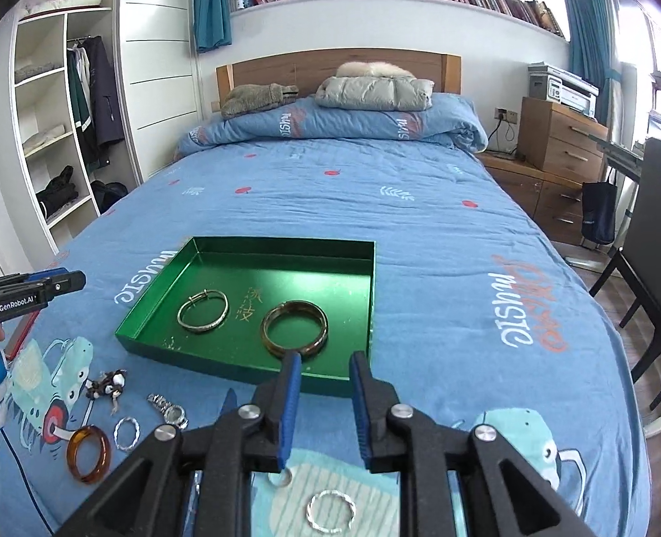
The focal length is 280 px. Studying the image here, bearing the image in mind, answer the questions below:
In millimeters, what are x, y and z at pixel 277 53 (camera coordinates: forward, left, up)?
(1385, 332, 1398)

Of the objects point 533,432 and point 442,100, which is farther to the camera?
point 442,100

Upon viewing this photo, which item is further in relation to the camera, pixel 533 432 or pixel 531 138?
pixel 531 138

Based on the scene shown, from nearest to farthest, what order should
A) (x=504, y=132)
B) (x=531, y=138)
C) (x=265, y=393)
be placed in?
(x=265, y=393), (x=531, y=138), (x=504, y=132)

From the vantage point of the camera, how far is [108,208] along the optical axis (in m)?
1.229

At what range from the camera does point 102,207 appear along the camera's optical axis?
1.168 metres

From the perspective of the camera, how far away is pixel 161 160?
1.420 metres

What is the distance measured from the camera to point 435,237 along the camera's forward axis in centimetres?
46.4

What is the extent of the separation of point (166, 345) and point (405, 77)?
143.1cm

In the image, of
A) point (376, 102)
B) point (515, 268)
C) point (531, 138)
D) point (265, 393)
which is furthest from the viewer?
point (531, 138)

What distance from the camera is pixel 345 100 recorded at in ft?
3.594

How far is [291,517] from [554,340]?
354 millimetres

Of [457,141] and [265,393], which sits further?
[457,141]

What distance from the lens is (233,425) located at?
66 millimetres

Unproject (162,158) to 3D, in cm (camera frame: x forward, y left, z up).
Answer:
(143.1, 104.8, 71.4)

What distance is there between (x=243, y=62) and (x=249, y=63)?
4.7 cm

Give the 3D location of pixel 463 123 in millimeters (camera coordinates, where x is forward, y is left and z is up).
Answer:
(1058, -610, 674)

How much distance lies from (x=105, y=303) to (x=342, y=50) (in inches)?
67.73

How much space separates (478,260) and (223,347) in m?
0.391

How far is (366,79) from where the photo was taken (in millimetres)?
1085

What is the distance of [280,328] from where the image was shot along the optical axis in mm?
307

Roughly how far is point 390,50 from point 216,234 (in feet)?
5.066

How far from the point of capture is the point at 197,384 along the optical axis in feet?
0.810
